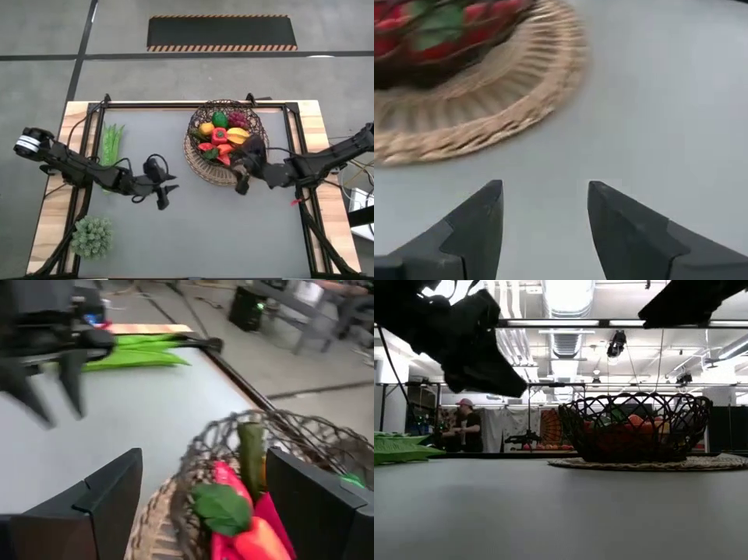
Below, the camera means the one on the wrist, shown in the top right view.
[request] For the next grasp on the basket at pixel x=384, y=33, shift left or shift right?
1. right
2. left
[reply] 2
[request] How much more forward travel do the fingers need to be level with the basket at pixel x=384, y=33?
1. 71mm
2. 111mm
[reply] 2
